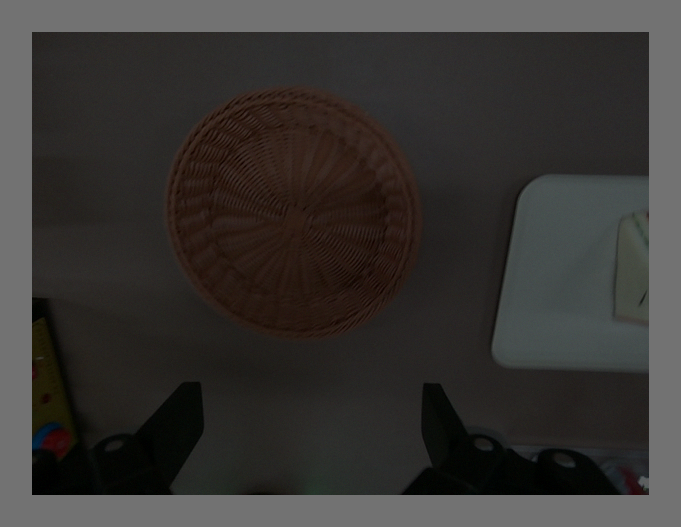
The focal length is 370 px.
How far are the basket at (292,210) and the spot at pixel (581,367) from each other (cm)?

46.1 cm

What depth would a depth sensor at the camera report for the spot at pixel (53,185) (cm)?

47.5 cm

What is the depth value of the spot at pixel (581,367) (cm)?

53.2 cm

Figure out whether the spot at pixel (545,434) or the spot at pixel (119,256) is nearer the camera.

the spot at pixel (119,256)

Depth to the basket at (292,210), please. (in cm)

46.1 cm

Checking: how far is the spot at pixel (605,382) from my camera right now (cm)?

54.3 cm

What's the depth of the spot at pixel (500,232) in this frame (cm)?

47.2 cm

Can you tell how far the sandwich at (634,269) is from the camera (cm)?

48.1 cm

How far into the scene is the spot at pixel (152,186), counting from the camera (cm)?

47.0 cm

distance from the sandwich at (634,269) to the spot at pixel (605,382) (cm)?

17.7 cm

